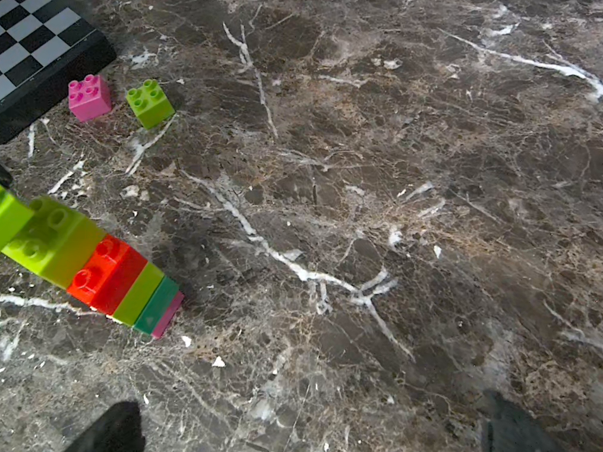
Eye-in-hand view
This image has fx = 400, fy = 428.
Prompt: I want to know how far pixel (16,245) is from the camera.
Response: 17.6 centimetres

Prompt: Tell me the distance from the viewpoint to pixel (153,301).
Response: 24.5 centimetres

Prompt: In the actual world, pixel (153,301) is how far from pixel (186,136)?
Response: 16.8 centimetres

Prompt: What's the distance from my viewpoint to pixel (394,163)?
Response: 31.7 centimetres

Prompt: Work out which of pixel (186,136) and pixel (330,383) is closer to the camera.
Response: pixel (330,383)

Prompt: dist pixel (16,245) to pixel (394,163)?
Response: 24.9 centimetres

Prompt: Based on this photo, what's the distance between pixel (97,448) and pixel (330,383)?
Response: 19.2 centimetres

